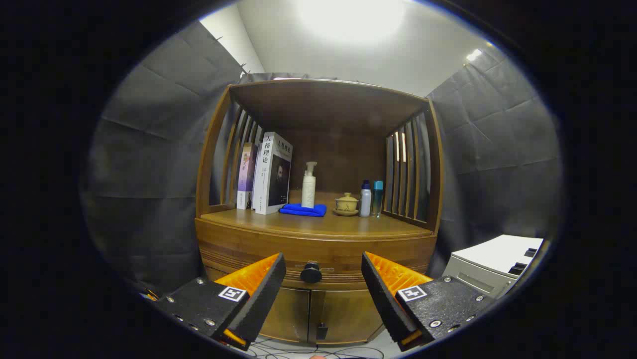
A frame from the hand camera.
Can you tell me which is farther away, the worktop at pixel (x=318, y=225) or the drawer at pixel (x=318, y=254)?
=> The worktop sits farther back.
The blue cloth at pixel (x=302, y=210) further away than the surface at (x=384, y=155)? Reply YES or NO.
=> NO
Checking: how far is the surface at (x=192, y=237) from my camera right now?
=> It's 0.801 meters away.
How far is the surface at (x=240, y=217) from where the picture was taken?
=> 0.420 meters, roughly.
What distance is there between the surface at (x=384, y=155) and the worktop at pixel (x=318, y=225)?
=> approx 0.552 meters
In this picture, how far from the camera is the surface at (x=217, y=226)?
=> The depth is 0.335 meters.
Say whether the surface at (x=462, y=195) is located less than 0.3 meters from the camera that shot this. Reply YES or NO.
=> NO
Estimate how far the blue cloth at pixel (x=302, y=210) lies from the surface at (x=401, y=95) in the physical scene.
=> They're about 0.551 meters apart.
